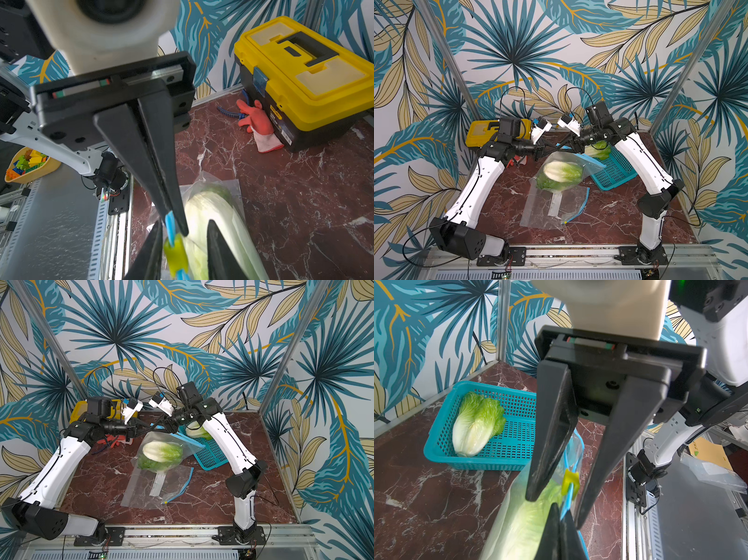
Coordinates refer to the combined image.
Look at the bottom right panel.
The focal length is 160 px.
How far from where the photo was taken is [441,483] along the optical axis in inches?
15.31

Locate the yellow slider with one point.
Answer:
(569, 480)

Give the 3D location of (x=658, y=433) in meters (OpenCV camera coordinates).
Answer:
(0.273, 0.036, 0.444)

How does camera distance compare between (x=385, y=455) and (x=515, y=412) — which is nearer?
(x=385, y=455)

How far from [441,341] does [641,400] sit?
65.3 cm

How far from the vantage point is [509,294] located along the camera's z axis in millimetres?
670

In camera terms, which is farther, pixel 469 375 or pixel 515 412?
pixel 469 375

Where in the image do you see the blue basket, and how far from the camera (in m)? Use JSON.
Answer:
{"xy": [439, 435], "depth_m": 0.366}

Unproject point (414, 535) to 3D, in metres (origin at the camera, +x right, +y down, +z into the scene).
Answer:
(-0.299, 0.222, 0.316)

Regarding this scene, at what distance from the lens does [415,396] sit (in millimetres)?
501

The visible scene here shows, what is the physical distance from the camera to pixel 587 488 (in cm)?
8.6

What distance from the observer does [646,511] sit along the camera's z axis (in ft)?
1.701

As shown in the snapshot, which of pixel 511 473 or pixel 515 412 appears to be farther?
pixel 515 412

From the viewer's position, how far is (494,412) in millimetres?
481

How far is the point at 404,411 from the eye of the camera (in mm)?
484

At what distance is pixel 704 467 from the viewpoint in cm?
73.9

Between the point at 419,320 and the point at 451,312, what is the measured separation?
0.110 meters

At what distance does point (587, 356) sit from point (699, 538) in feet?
2.432

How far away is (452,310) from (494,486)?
53.7cm
